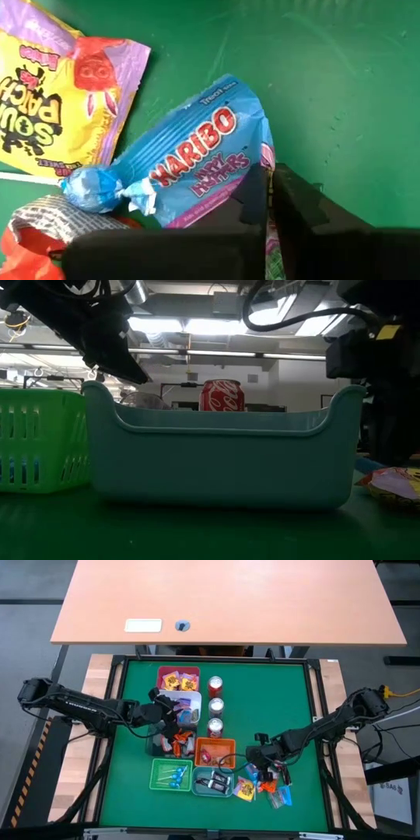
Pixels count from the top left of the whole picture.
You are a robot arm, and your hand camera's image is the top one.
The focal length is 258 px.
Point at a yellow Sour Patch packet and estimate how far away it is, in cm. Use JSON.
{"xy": [49, 106], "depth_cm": 11.8}
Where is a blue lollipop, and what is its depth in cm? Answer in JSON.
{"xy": [90, 189], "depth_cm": 10.7}
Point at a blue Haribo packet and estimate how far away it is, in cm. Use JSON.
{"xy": [191, 166], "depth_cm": 10.7}
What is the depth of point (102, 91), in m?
0.119
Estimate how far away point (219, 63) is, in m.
0.119
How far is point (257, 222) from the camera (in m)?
0.061
